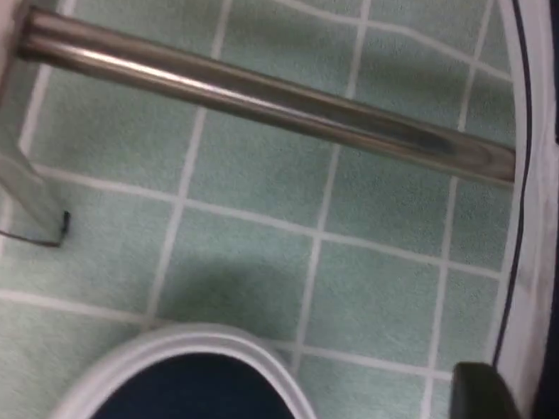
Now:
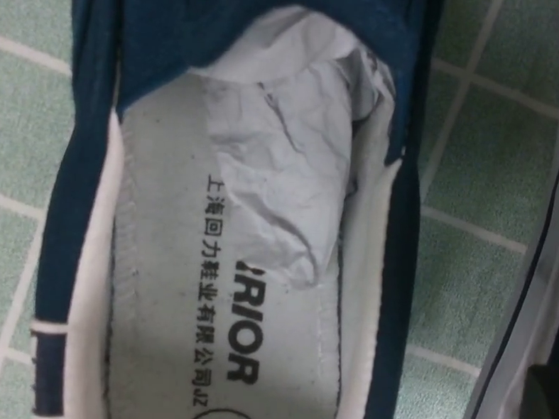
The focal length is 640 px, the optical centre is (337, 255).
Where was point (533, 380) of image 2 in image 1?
on the gripper
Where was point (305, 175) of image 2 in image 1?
out of view
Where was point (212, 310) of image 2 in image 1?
out of view
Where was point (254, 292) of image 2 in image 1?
out of view
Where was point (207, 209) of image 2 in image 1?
out of view
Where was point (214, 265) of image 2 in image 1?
out of view
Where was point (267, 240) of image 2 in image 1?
out of view
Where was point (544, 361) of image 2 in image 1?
on the gripper
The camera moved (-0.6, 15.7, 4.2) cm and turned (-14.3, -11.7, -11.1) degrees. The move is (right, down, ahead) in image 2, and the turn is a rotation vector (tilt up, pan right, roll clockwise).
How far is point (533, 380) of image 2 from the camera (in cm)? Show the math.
Match in image 1: it moves with the camera, so can't triangulate
Estimated depth ≈ 10.8 cm
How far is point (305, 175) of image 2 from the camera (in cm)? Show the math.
Match in image 1: out of view, so can't triangulate
Estimated depth ≈ 14.9 cm
